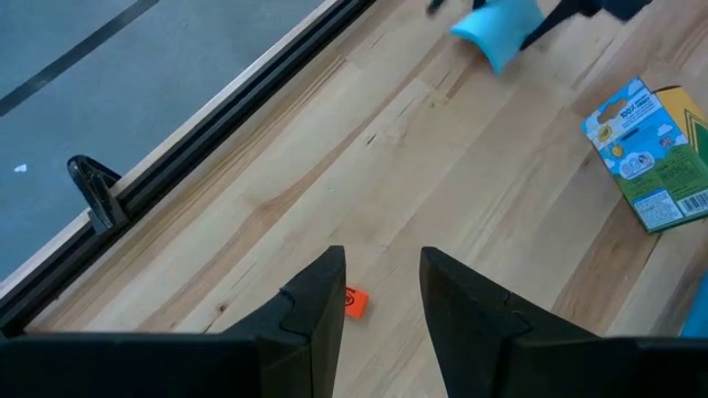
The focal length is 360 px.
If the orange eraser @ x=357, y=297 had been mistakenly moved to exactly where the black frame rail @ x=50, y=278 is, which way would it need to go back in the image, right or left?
Right.
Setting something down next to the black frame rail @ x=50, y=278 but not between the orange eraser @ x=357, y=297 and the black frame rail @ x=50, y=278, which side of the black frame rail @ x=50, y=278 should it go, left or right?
Left.
